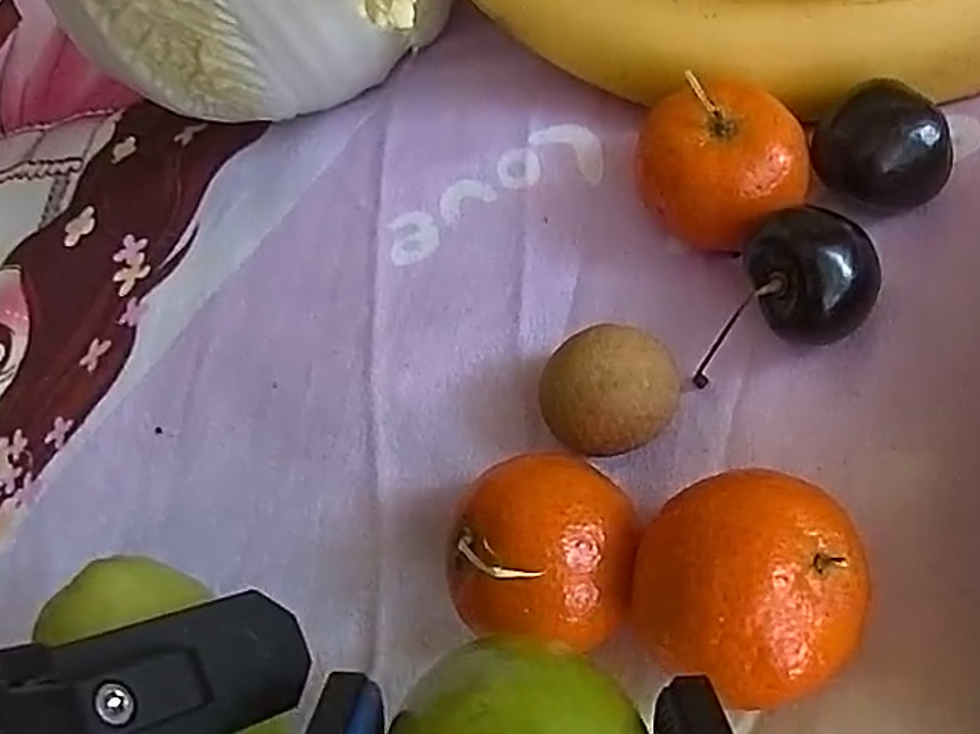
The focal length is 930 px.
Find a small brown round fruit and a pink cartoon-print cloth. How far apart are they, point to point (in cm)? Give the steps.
Small brown round fruit: at (613, 379), depth ≈ 17.1 cm
Pink cartoon-print cloth: at (5, 324), depth ≈ 26.2 cm
Gap in the image plane ≈ 18.0 cm
Depth gap = 26.2 - 17.1 = 9.1 cm
Total distance = √(gap in the image plane² + depth gap²) = √(18.0² + 9.1²) = 20.2 cm
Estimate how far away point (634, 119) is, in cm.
21.1
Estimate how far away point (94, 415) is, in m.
0.236
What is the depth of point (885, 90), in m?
0.173
